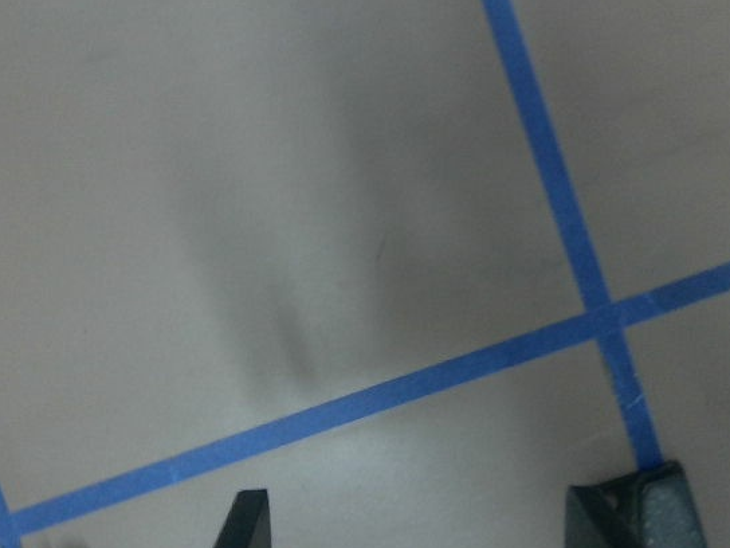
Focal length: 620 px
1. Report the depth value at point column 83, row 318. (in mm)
Around 235 millimetres.
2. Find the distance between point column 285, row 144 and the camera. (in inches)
It's 9.1 inches away.
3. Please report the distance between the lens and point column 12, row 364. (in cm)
Around 23.5 centimetres.
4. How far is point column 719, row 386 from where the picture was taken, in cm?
It's roughly 22.6 centimetres from the lens.
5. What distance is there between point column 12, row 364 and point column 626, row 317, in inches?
It's about 9.1 inches.
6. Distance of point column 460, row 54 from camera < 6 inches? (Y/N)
N
